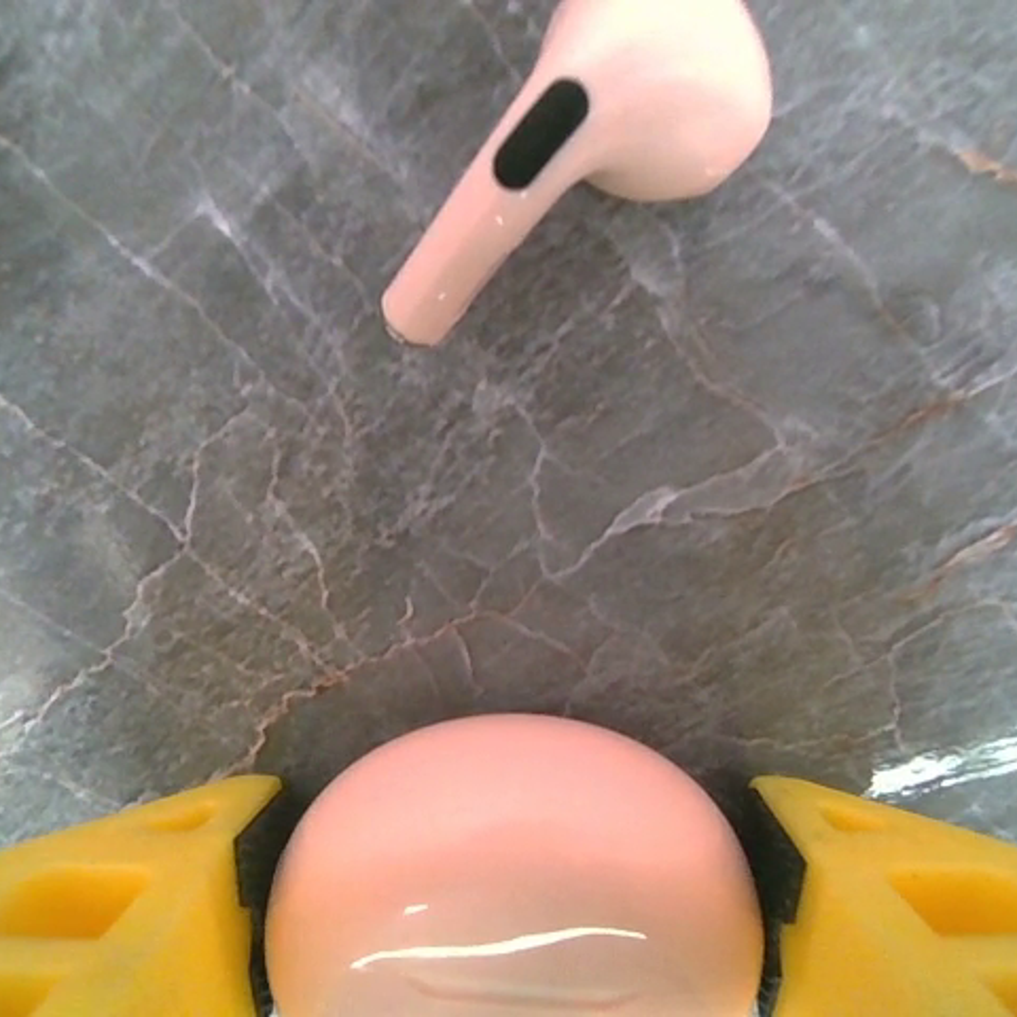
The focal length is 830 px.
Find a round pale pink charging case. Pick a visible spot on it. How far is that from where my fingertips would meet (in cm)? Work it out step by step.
Where the fingertips would meet: pixel (518, 813), depth ~ 9.3 cm
Round pale pink charging case: pixel (498, 867), depth ~ 6.8 cm
Forward = object depth - fingertip depth = 6.8 - 9.3 = -2.5 cm
Right of the fingertips ~ -0.2 cm
Down from the fingertips ~ -0.5 cm
Straight-line distance = sqrt(forward**2 + right**2 + down**2) = sqrt((-2.5)**2 + (-0.2)**2 + (-0.5)**2) = 2.6 cm
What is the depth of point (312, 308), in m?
0.07
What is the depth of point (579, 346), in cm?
7.1
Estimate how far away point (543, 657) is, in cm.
8.4
